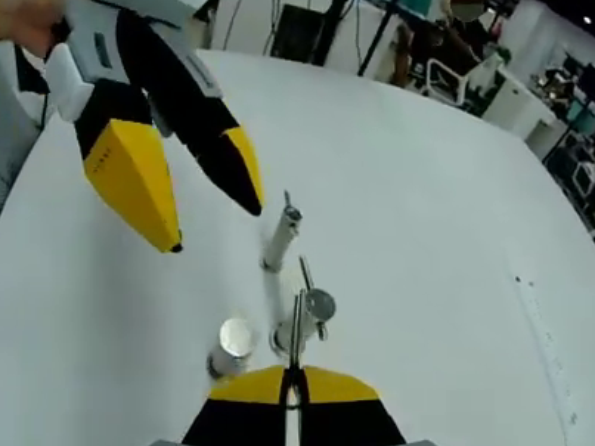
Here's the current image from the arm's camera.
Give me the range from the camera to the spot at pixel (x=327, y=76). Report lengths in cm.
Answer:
around 53.7 centimetres
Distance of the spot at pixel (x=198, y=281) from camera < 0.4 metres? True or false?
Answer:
true
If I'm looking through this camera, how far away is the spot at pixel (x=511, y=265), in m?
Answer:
around 0.354 metres
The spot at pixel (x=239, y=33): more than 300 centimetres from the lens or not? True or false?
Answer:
false
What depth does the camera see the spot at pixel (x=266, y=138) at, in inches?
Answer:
around 13.8 inches
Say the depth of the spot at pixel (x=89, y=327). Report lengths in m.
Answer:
around 0.166 metres
